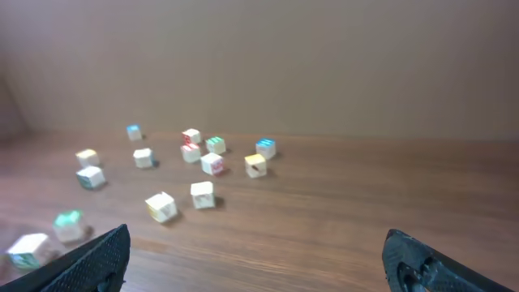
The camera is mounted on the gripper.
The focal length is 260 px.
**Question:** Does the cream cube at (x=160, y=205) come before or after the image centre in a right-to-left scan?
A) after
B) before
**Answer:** A

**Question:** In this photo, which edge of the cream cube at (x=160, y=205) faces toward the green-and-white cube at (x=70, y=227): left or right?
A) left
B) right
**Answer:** A

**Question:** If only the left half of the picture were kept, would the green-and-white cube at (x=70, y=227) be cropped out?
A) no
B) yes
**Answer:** A

